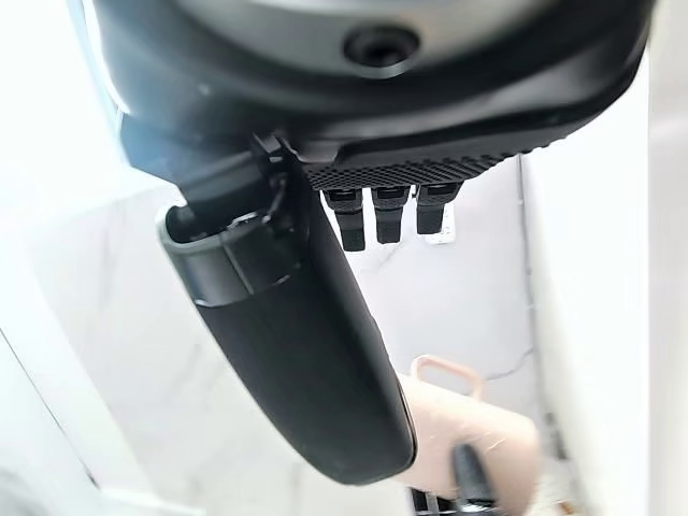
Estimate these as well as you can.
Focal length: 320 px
[request] Could you tell me how far apart point (x=261, y=302) and point (x=298, y=362) really are?
[reply] 1.4 cm.
[request] Could you tell me how far apart point (x=521, y=356) and point (x=189, y=291) really are?
[reply] 88.4 cm.
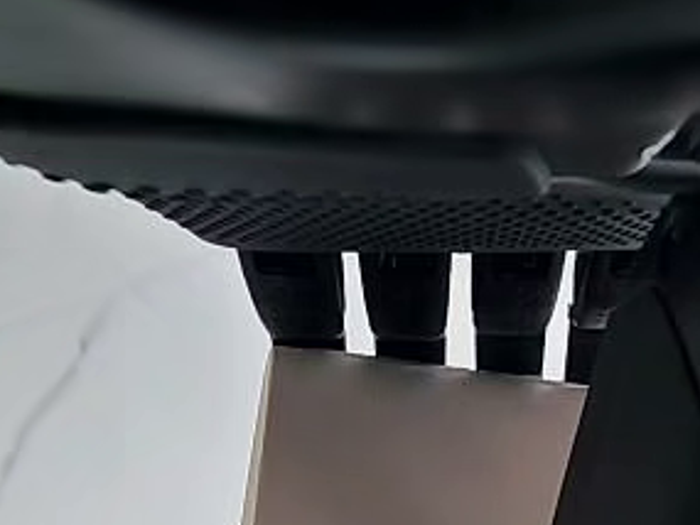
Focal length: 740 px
[request] Could you tell me how far apart point (x=693, y=408) and point (x=271, y=523) really are?
[reply] 9.1 cm.
[request] Could you tell me how far apart point (x=607, y=337) and point (x=256, y=275) really are?
[reply] 8.4 cm.
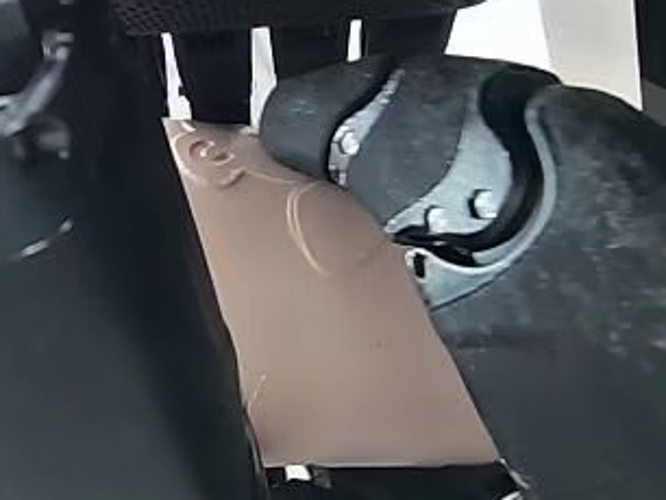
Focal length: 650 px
[request] Could you tell me how far apart point (x=122, y=222) and point (x=510, y=181) really are?
[reply] 5.0 cm.
[request] Could you tell me how far apart point (x=358, y=285) and point (x=362, y=438) really are?
[reply] 2.5 cm.
